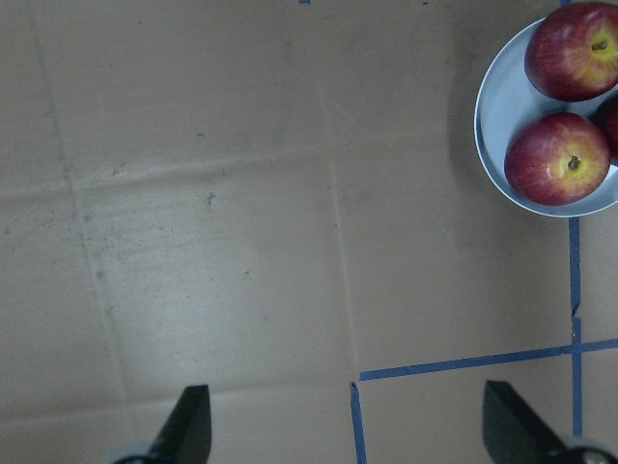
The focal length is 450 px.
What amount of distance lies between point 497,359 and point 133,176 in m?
0.415

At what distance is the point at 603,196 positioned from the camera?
41.8cm

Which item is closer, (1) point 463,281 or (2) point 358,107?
(2) point 358,107

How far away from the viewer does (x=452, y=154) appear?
43.2 centimetres

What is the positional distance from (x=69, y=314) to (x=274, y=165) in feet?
0.856

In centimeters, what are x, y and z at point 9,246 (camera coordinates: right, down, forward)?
(-30.1, 1.3, 44.6)

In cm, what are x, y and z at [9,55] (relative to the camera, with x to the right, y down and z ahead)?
(-28.0, -16.5, 41.4)

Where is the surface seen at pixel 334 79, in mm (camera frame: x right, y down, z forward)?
(23, -144, 419)

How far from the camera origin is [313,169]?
0.434 meters

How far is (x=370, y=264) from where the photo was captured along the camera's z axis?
452 mm

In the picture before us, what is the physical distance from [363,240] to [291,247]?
7.3 centimetres

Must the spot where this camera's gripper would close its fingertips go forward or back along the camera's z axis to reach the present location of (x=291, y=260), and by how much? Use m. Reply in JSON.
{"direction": "forward", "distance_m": 0.290}

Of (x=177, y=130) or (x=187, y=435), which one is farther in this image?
(x=177, y=130)

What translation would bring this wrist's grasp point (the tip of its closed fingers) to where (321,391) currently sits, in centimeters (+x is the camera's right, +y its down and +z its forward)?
(-0.1, 11.0, 31.6)

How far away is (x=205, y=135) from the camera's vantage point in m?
0.428

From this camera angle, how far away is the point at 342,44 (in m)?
0.414

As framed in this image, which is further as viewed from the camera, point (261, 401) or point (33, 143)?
point (261, 401)

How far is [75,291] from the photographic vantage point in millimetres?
455

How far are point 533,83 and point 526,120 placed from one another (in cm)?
3.7

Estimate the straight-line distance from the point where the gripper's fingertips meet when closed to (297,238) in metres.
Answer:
0.292

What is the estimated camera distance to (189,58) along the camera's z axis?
16.35 inches

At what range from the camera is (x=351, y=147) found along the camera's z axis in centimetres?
43.1

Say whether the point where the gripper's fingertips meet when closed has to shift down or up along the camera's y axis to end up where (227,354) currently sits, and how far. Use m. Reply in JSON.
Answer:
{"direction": "down", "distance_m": 0.068}

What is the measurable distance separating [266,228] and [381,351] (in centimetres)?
17.6

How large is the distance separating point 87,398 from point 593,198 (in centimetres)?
54.8
